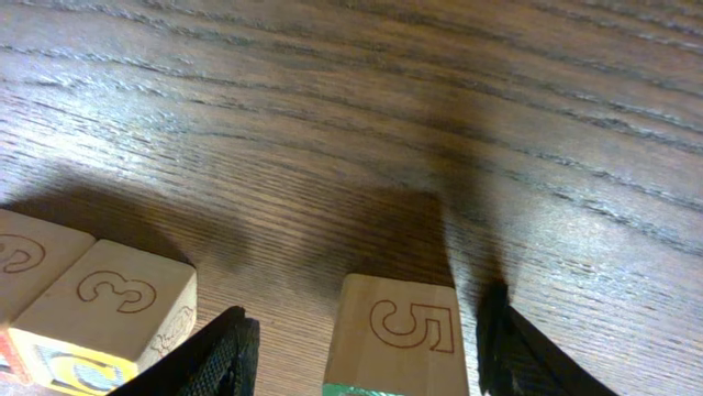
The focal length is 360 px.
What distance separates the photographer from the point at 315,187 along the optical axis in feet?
0.263

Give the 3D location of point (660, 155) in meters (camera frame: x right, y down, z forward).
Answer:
(0.057, -0.008, 0.065)

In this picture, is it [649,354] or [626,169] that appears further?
[649,354]

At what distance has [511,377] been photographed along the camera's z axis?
2.97 inches

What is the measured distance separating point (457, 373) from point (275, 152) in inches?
2.36

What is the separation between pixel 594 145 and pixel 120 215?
0.365ft

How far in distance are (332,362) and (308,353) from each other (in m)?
0.052

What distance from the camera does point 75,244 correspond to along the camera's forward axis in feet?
0.316

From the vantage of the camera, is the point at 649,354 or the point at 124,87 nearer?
the point at 124,87

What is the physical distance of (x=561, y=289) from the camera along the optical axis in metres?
0.088

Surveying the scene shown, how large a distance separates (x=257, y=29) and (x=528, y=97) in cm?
4.9

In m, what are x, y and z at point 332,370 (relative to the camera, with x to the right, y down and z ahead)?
(-0.003, 0.036, 0.073)

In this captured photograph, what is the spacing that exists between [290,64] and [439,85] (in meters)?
0.027

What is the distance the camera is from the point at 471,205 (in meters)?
0.077

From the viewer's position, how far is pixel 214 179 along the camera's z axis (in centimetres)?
8.3

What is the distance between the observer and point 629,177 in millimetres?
68

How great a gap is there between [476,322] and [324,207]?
0.182 feet

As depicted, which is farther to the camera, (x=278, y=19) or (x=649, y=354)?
(x=649, y=354)

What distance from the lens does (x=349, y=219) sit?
0.276 ft

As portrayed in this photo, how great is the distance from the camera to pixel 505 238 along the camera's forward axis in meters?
0.081

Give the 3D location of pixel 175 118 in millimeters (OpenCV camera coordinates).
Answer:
(-37, -17, 75)
